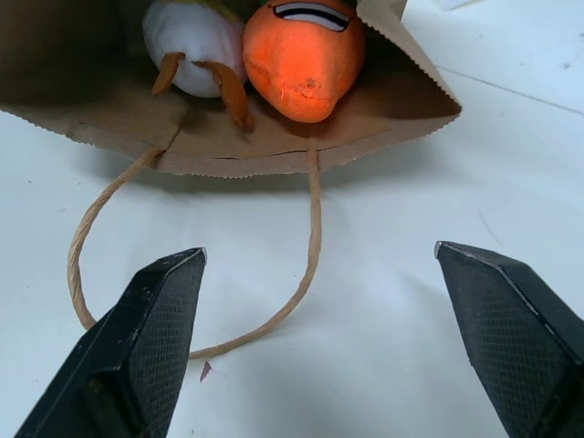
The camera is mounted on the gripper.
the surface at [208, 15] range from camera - 7.0 inches.
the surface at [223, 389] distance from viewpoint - 4.9 inches.
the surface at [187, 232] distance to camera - 6.8 inches.
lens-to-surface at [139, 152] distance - 6.6 inches.
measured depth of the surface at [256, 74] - 6.8 inches.
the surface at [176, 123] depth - 7.2 inches.
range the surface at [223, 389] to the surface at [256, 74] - 5.4 inches.
